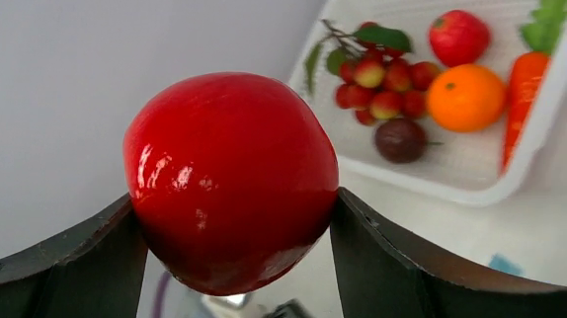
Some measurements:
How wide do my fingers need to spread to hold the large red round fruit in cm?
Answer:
6.6 centimeters
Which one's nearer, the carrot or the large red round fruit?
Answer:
the large red round fruit
